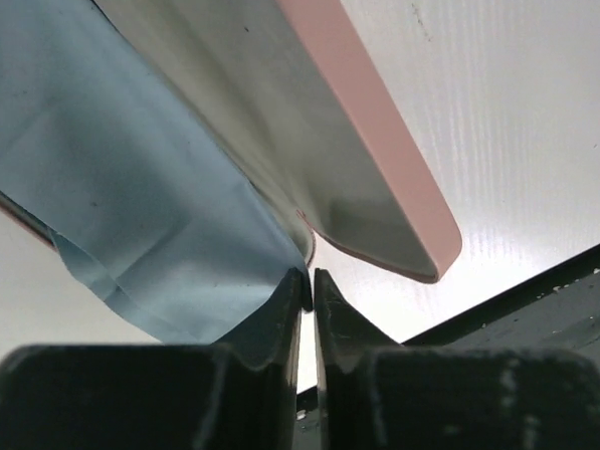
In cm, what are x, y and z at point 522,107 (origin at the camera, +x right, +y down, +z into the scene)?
(11.2, -5.9, 19.4)

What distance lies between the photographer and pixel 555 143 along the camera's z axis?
20.7 centimetres

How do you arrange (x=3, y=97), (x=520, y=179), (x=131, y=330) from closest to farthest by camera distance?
1. (x=3, y=97)
2. (x=131, y=330)
3. (x=520, y=179)

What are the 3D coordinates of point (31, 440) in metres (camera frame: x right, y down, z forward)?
(-0.021, 0.017, 0.030)

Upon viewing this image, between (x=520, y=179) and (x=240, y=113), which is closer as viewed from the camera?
(x=240, y=113)

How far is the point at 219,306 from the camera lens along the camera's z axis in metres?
0.176

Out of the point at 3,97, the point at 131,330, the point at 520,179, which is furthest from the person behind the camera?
the point at 520,179

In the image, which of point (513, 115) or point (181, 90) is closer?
point (181, 90)

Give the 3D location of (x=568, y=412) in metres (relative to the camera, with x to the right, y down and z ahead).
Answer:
(0.021, 0.015, 0.030)

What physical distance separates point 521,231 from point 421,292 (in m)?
0.069

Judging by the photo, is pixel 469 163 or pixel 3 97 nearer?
pixel 3 97

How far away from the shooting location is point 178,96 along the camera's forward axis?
152mm

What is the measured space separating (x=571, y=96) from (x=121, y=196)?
0.223 meters

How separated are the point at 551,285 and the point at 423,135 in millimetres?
146

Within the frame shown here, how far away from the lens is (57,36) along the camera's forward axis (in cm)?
13.2

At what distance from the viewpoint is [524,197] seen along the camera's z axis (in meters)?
0.214

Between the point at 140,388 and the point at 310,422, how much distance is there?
21.9 cm

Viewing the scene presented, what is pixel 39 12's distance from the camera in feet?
0.421

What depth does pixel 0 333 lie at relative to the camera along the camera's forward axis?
16.1 cm

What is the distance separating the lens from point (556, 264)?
0.793ft

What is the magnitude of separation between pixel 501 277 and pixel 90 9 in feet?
0.781

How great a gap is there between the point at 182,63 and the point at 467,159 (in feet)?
0.457

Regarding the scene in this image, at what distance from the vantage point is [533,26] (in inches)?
7.08
